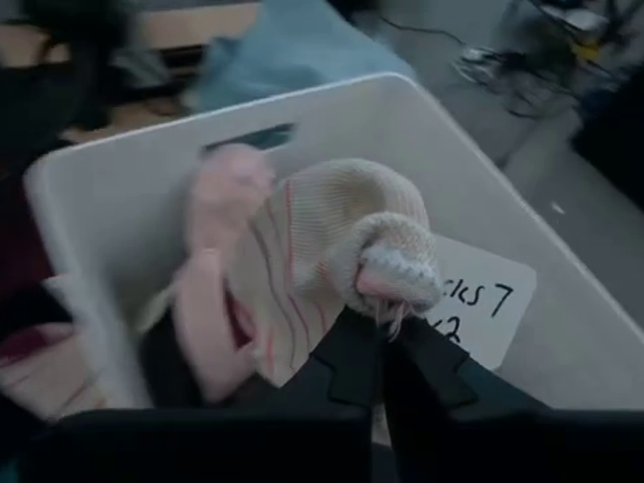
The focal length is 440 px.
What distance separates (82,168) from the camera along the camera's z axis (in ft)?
0.927

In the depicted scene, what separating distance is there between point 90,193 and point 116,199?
20mm

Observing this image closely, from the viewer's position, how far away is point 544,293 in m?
0.341

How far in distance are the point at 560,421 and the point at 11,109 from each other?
1.342 ft

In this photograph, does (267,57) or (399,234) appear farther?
(267,57)

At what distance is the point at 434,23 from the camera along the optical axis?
7.909ft

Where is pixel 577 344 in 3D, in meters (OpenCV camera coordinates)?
(0.198, 0.080, 0.331)

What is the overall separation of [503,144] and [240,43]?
5.835 feet

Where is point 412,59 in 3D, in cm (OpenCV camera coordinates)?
(46.5, -93.1, 221.6)

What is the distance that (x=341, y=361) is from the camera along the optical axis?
7.2cm

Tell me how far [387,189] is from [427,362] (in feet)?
0.155

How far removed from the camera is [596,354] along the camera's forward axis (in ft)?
1.054

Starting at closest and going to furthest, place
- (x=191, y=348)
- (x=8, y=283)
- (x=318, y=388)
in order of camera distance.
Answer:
1. (x=318, y=388)
2. (x=191, y=348)
3. (x=8, y=283)

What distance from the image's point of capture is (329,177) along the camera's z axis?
4.59 inches

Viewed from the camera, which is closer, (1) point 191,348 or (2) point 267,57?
(1) point 191,348

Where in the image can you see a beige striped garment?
[317,250]

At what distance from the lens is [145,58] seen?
22.70 inches

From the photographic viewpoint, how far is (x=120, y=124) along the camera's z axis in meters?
0.560
